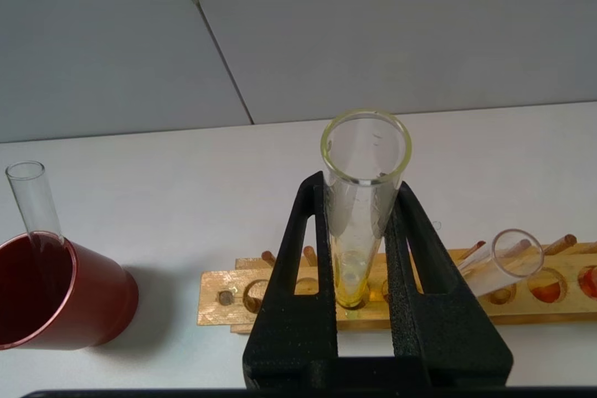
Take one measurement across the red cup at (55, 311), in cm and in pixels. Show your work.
Actual span ≈ 7.5 cm
Edge pixels: (55, 249), (55, 349)
Apparent span = 349 − 249 = 100 px
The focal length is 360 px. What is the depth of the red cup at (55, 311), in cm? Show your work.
Distance = focal length × actual span / apparent span = 360 × 7.5 / 100 = 27.0 cm
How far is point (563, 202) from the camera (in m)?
0.328
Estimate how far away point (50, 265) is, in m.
0.257
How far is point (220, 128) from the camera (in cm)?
40.7
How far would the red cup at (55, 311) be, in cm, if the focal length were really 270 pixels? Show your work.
Distance = focal length × actual span / apparent span = 270 × 7.5 / 100 = 20.2 cm
